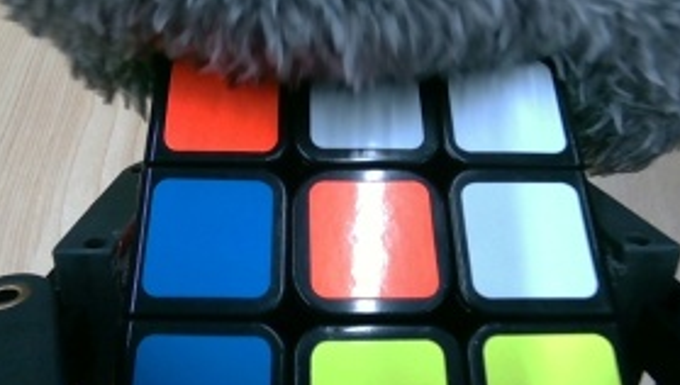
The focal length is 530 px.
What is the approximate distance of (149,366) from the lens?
65mm

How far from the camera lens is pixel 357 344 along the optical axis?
2.68 inches

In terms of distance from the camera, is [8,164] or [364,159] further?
[8,164]

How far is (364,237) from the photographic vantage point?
75 millimetres

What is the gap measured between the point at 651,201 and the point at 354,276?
6.35 inches

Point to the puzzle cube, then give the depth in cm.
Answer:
(374, 288), 7.1 cm

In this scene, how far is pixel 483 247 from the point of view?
7.4 centimetres

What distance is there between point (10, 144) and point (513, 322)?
0.247 meters

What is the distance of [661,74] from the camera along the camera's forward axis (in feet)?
0.265

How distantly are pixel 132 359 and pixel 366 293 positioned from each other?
31mm

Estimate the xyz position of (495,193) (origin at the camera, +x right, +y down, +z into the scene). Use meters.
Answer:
(0.022, 0.000, 0.078)

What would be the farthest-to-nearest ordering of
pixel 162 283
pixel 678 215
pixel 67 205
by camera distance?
pixel 67 205, pixel 678 215, pixel 162 283

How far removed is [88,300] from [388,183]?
4.6 cm

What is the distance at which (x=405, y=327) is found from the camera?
0.069 m

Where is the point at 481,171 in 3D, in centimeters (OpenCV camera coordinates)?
(2.1, -0.3, 7.9)

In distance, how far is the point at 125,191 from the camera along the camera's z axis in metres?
0.087

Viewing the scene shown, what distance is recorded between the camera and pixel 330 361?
0.219 ft

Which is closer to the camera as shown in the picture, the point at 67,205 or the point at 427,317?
the point at 427,317
